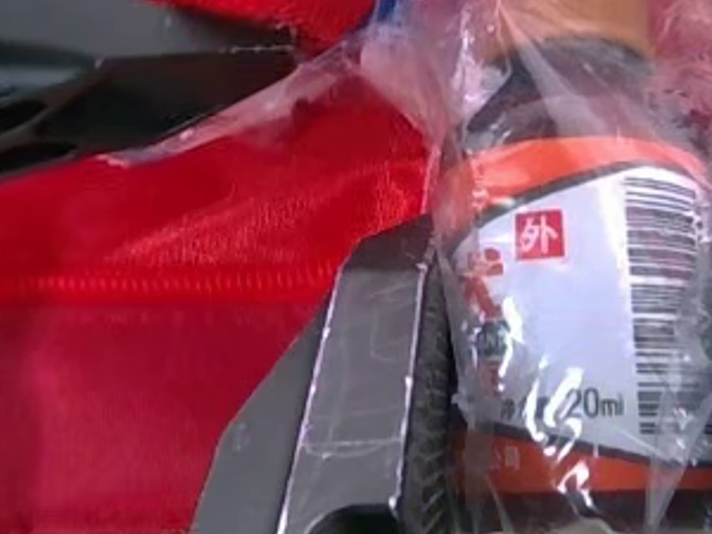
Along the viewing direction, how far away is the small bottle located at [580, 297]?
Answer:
0.07m
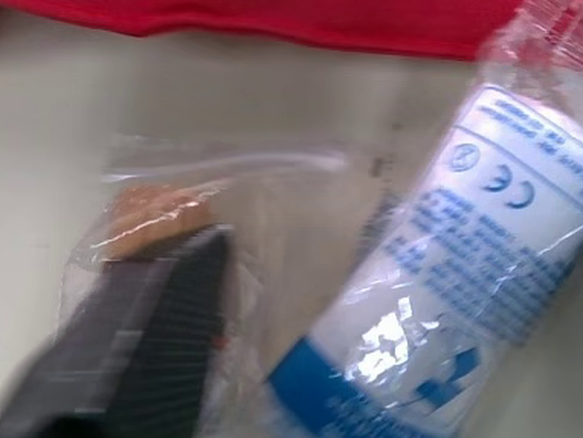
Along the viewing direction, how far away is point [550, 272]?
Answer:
0.09m
